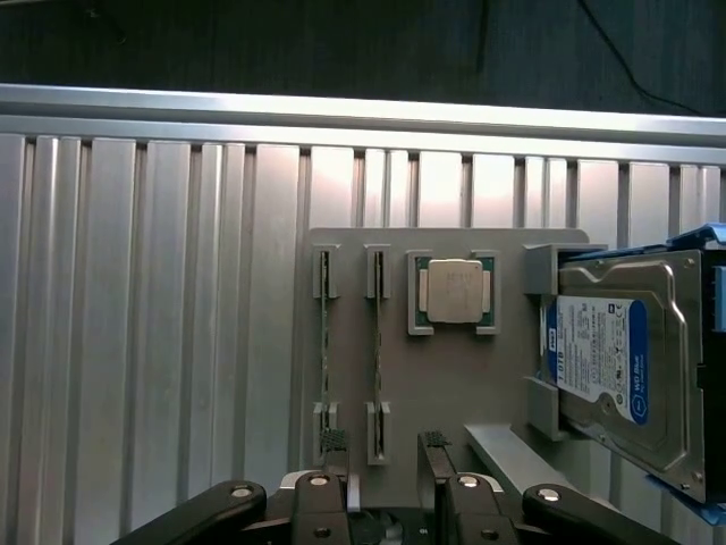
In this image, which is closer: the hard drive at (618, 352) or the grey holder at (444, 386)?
The hard drive
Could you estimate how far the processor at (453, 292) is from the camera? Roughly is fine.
12 inches
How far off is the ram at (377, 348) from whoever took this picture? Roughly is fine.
12 inches
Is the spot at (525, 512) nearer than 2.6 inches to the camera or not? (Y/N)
N
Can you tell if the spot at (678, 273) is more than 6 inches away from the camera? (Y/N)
Y
